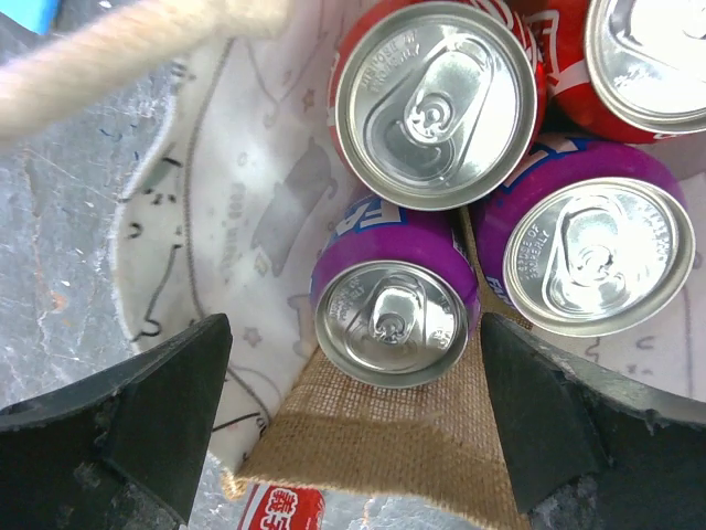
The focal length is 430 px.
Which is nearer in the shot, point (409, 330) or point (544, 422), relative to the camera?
point (544, 422)

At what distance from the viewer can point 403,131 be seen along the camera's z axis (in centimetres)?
11.8

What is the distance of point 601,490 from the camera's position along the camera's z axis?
0.242ft

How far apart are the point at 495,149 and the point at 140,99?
0.21 metres

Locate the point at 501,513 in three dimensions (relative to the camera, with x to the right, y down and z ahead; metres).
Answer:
(0.043, 0.076, 0.130)

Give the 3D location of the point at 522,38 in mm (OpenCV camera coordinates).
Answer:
(41, -57, 108)

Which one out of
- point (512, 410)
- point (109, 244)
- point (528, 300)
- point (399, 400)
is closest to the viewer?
point (512, 410)

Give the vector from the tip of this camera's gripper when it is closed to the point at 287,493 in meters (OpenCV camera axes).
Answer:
(-0.056, 0.165, 0.195)

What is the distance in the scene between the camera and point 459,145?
0.12 metres

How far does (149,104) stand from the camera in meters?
0.24

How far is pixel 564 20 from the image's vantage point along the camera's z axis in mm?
107

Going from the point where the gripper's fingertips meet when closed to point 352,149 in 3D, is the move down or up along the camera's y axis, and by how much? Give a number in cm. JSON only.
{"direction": "up", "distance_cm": 5.2}

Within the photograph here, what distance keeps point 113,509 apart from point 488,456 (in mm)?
115

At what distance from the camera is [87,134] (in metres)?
0.25

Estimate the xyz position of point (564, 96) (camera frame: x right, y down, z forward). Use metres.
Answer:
(0.055, -0.045, 0.116)

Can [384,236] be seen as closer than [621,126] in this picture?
No

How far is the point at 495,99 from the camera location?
110 mm

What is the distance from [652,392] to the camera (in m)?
0.08

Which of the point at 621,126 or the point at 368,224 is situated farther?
the point at 368,224

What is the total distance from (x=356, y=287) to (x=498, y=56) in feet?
0.25

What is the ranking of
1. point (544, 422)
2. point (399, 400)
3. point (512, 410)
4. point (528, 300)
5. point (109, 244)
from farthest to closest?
point (109, 244), point (399, 400), point (528, 300), point (512, 410), point (544, 422)

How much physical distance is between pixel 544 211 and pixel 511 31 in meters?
0.05

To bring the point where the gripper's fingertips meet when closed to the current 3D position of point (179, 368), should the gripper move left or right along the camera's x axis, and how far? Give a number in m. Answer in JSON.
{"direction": "left", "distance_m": 0.043}

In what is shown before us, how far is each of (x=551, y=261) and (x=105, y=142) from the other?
25.4 cm

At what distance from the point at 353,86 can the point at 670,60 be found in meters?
0.08

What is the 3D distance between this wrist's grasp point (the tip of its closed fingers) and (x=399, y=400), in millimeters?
39

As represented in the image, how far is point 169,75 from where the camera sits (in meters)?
0.23
